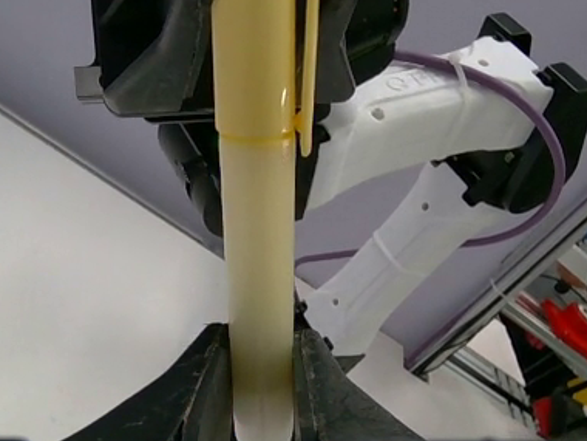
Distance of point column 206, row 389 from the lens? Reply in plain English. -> The range from the camera to point column 206, row 389 is 10.0 centimetres.
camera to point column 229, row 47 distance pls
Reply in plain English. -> The camera sees point column 229, row 47 at a depth of 10.5 centimetres.
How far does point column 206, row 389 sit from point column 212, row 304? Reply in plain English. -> Measured in 3D, the distance from point column 212, row 304 to point column 206, row 389 is 65.6 centimetres.
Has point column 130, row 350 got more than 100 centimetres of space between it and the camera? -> no
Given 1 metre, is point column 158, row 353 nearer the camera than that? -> yes
